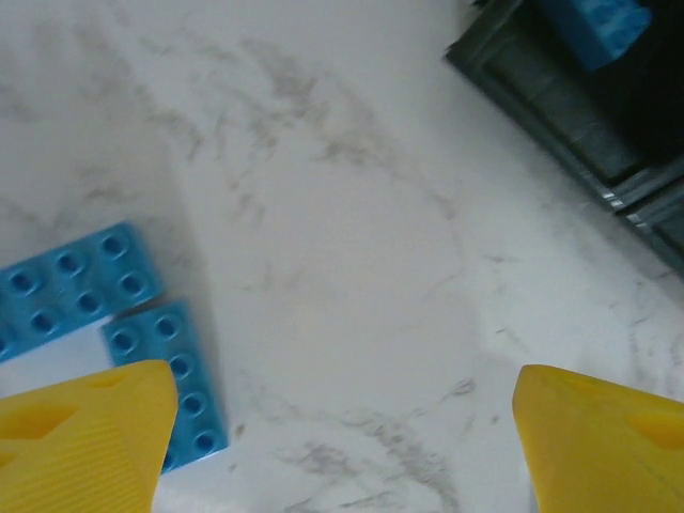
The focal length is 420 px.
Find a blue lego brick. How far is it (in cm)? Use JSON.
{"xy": [100, 275], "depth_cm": 15.5}
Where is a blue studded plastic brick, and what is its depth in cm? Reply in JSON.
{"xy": [600, 29], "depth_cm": 22.0}
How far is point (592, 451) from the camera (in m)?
0.07
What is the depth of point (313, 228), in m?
0.20
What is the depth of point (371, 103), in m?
0.21
